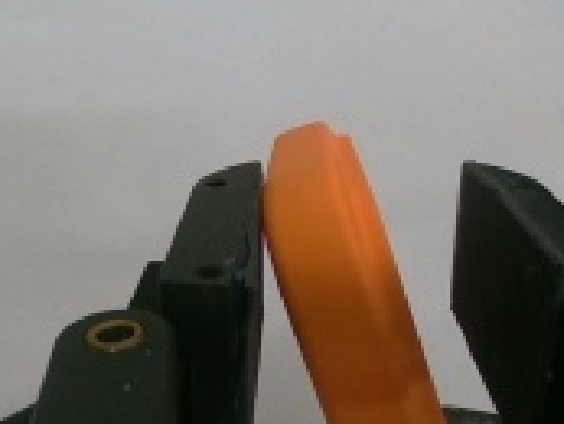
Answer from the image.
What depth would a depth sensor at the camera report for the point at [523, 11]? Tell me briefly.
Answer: Looks like 0.472 m.
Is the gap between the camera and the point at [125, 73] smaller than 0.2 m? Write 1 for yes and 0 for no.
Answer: 0
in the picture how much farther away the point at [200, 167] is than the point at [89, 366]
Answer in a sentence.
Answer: The point at [200, 167] sits 0.194 m further back.
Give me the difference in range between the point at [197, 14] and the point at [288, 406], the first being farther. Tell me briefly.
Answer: 0.064 m more distance.
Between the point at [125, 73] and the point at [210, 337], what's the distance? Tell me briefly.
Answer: About 0.202 m apart.
